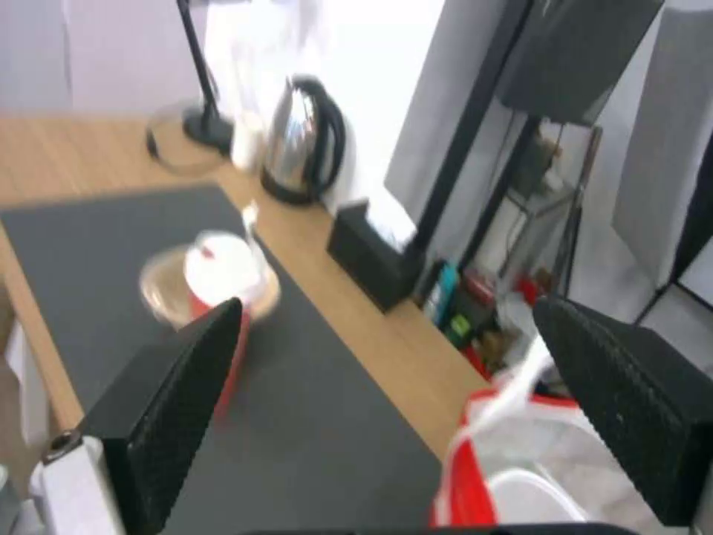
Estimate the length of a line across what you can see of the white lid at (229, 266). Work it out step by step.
True size: about 8.5 cm
Edges: (184, 270), (259, 265)
Size in the image = sqrt((259 - 184)^2 + (270 - 265)^2) = 75 px
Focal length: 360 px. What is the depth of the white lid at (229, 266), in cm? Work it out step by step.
Depth = focal length * true size / size in the image = 360 * 8.5 / 75 = 40.8 cm
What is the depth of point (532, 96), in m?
0.77
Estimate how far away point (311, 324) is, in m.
0.72
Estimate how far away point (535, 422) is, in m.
0.35
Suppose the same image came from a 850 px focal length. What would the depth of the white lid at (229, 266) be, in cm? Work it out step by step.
Depth = focal length * true size / size in the image = 850 * 8.5 / 75 = 96.3 cm
